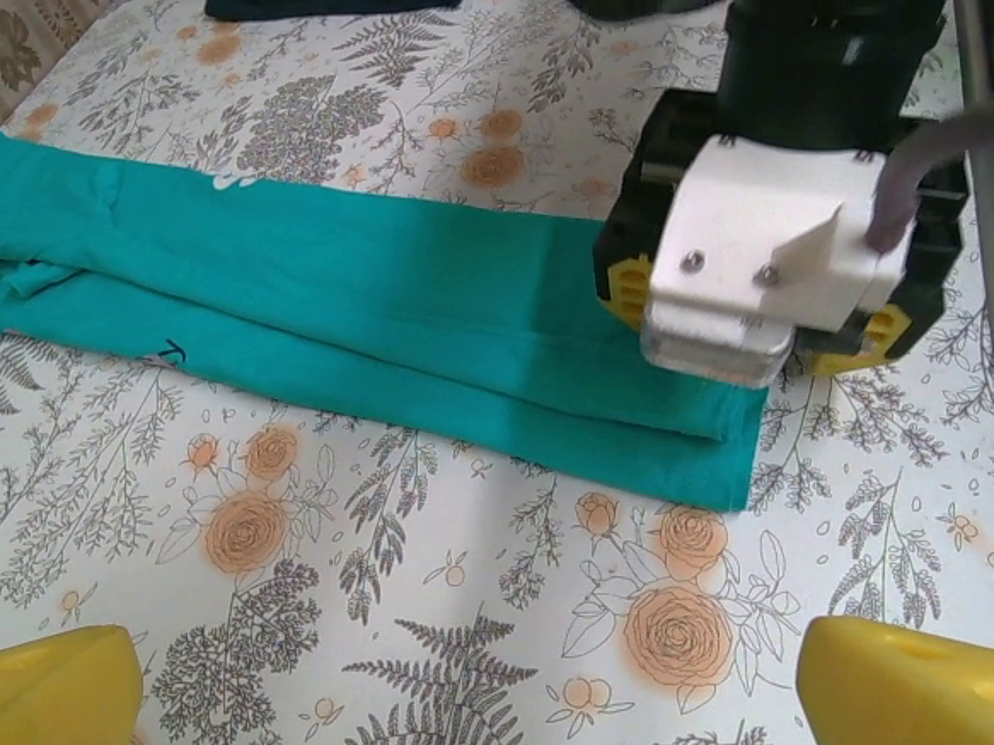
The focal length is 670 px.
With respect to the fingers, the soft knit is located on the left.
